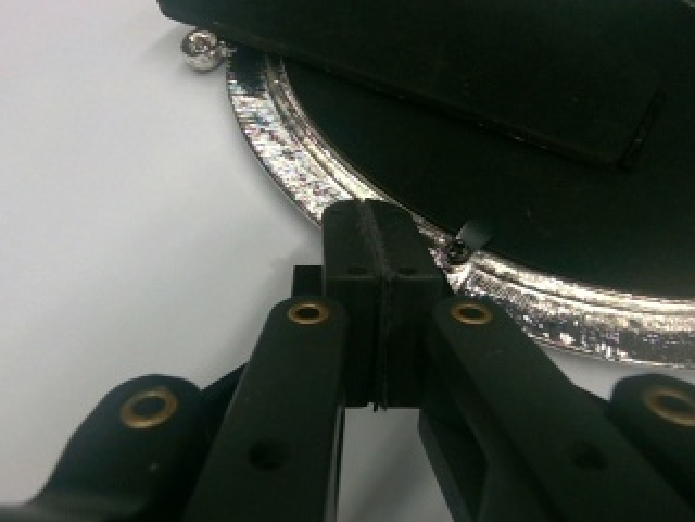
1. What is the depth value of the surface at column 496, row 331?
Estimated at 0.072 m.
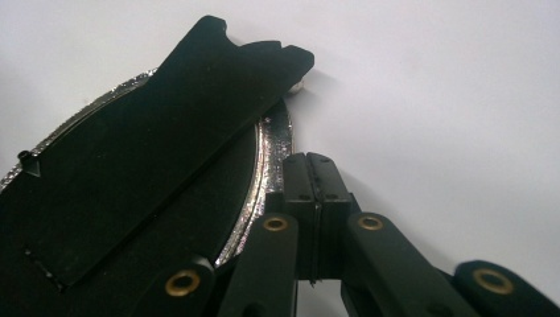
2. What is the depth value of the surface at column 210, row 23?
Estimated at 0.165 m.
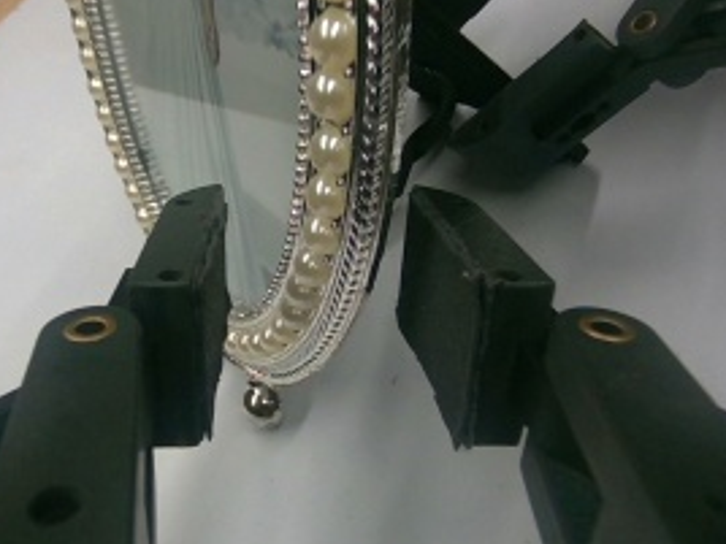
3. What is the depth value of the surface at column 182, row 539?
Estimated at 0.142 m.
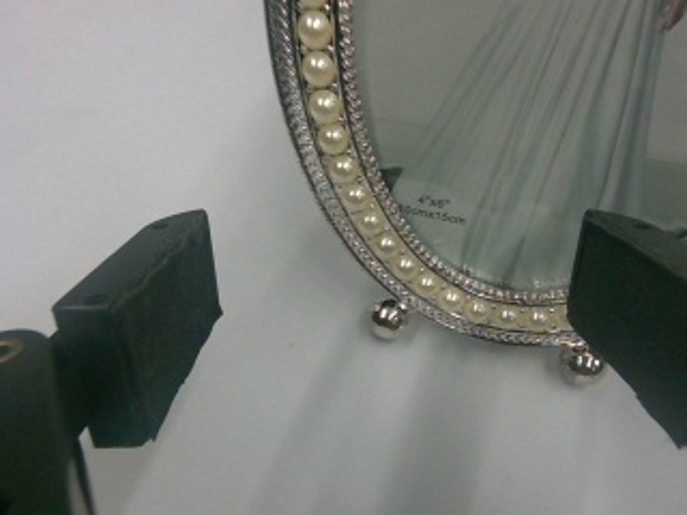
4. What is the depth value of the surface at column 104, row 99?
Estimated at 0.205 m.
